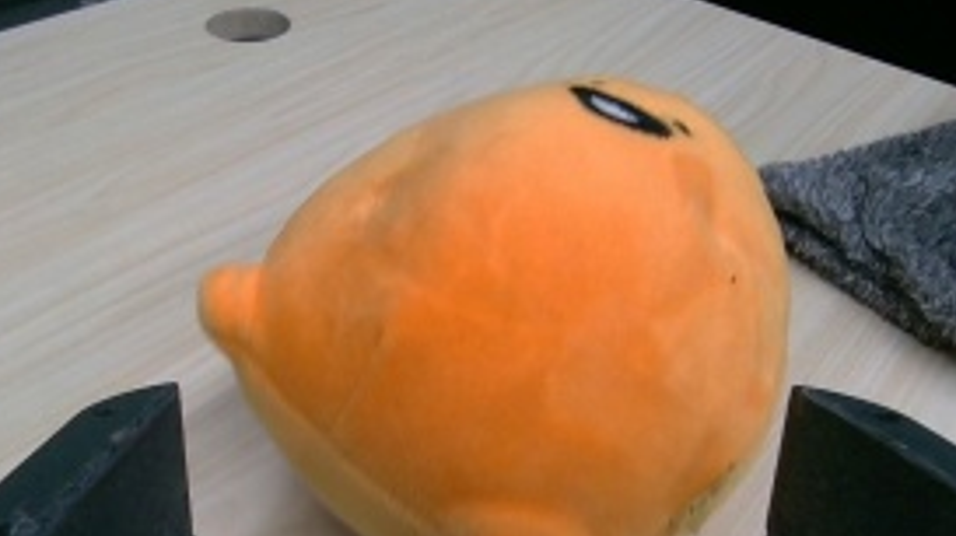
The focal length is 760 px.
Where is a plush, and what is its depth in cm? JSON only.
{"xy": [530, 324], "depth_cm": 12.8}
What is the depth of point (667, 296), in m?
0.13
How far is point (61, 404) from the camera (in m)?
0.25
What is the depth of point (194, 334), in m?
0.27
